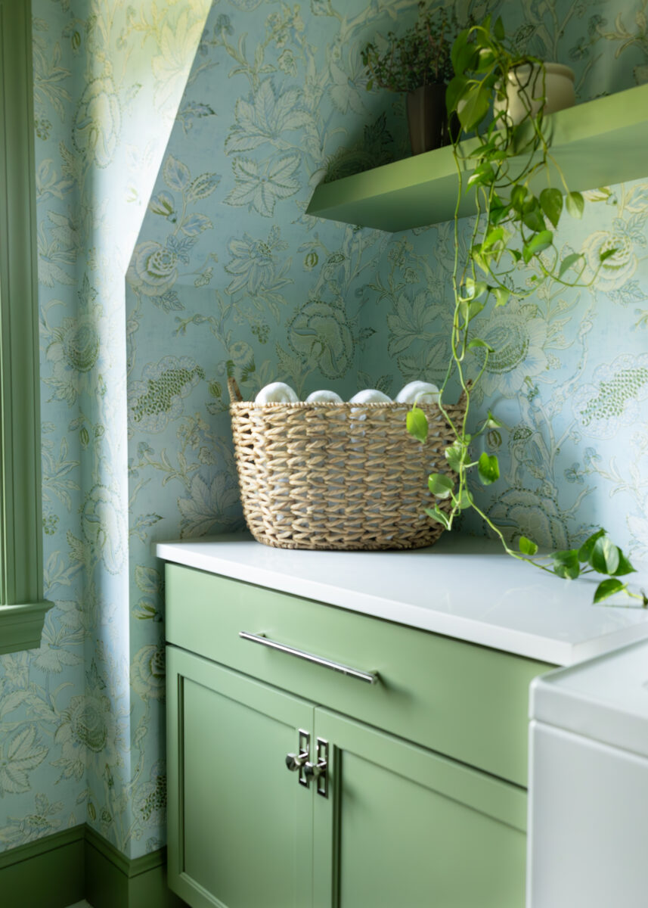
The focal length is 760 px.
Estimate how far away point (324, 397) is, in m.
1.437
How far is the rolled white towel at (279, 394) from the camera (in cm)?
144.0
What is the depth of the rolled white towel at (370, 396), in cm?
141.5
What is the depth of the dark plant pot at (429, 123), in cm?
143.9
